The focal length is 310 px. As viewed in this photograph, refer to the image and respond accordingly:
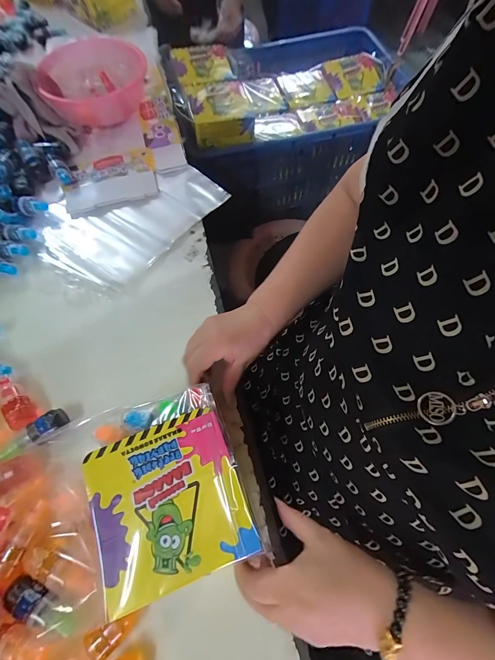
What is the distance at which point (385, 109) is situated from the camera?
0.768 m

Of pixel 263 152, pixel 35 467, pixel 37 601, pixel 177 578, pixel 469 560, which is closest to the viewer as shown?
pixel 469 560

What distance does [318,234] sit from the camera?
376 millimetres

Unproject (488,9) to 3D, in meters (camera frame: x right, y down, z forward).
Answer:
(0.108, -0.144, 0.138)

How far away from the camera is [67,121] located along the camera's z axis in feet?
2.006

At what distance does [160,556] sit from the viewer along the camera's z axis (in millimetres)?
257

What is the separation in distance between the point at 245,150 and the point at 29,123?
430 millimetres

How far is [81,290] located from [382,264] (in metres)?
0.431

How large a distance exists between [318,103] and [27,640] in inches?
43.95

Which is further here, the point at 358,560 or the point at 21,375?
the point at 21,375

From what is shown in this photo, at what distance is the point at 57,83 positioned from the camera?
2.109 ft

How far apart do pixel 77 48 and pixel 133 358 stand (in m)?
0.656

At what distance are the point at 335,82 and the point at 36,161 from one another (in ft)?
2.569

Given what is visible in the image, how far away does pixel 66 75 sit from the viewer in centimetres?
62.6

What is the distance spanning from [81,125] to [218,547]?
771 mm

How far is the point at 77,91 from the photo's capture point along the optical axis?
641 mm

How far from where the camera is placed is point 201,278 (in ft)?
1.575

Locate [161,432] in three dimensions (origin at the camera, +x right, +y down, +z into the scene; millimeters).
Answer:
(-83, 98, 295)

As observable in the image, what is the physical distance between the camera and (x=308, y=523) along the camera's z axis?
29.0cm

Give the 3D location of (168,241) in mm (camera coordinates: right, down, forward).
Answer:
(-129, -145, 500)

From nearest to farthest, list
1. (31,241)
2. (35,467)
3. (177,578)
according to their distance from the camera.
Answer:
(177,578), (35,467), (31,241)

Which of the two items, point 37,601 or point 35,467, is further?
point 35,467

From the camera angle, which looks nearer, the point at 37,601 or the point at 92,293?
the point at 37,601
